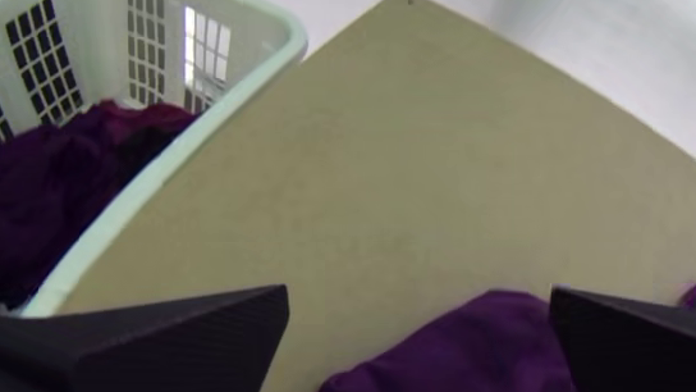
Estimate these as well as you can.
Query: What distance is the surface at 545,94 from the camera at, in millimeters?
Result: 405 millimeters.
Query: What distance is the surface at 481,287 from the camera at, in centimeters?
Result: 27.1 centimeters.
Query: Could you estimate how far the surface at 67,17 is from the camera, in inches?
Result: 19.4 inches.
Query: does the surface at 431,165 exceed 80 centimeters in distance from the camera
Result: Nope.
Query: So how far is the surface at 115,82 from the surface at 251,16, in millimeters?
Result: 317 millimeters.
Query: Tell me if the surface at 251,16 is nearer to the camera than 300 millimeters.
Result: Nope.
